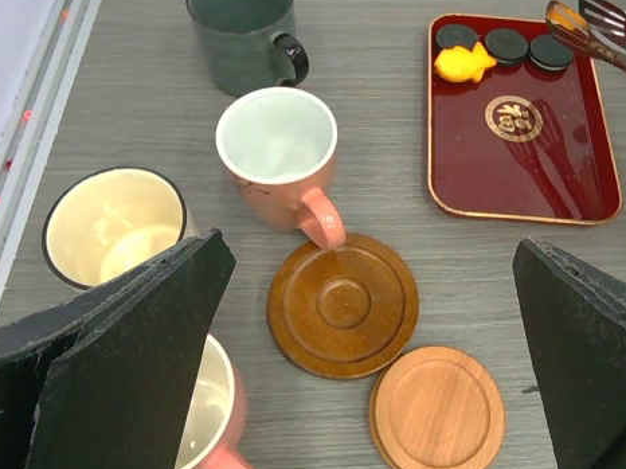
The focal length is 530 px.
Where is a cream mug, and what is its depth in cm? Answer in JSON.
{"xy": [118, 215], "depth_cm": 37.5}
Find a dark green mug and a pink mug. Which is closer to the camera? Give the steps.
Dark green mug: pixel (238, 3), depth ≈ 48.7 cm
Pink mug: pixel (277, 135), depth ≈ 40.6 cm
Compare the depths: 40.6 < 48.7
Answer: pink mug
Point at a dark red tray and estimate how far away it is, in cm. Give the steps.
Location: (555, 178)
Endpoints: (427, 118), (603, 118)
Size in pixels = 603 - 427 = 176 px
True size ≈ 16.6 cm
Depth = focal length × true size / size in pixels = 530 × 16.6 / 176 = 50.0 cm
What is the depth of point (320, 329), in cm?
37.4
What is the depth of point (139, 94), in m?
0.493
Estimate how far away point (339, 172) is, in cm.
46.3
